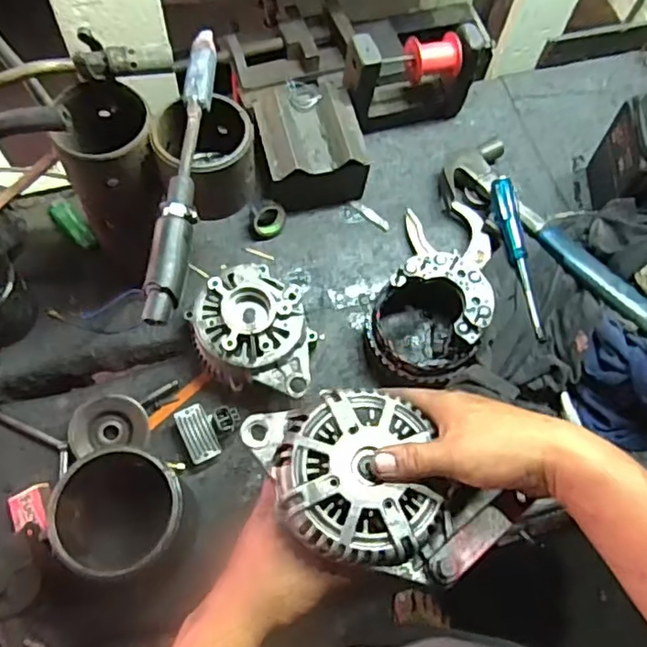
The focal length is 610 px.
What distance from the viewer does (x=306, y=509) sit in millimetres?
444

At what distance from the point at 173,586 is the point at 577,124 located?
2.633 feet

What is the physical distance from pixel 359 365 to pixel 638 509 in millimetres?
363

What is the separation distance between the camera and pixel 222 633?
0.435m

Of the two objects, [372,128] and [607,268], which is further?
[372,128]

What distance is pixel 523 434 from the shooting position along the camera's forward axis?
0.435m

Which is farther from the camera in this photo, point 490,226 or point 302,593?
point 490,226

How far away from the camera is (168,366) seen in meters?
0.702

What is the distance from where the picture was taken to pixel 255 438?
48.4 cm

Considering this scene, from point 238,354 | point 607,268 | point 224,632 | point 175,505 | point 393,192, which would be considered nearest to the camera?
point 224,632

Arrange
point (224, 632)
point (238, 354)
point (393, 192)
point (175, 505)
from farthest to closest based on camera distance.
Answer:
1. point (393, 192)
2. point (238, 354)
3. point (175, 505)
4. point (224, 632)

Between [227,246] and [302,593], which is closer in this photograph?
[302,593]

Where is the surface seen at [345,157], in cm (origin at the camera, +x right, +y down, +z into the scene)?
(2.6, -19.3, 71.2)

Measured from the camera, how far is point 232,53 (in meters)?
1.005

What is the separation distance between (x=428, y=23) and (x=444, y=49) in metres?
0.601

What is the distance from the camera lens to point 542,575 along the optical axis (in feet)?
4.332

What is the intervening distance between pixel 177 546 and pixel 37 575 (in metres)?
0.131

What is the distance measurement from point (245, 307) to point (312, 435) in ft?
0.704

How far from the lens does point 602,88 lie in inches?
35.67

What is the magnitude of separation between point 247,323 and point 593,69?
670 millimetres

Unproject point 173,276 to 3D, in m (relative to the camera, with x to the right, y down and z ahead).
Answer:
(-0.115, -0.036, 0.471)

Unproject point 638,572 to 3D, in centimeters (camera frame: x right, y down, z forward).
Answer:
(20.4, 16.1, 39.8)

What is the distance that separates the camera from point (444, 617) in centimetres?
136.3
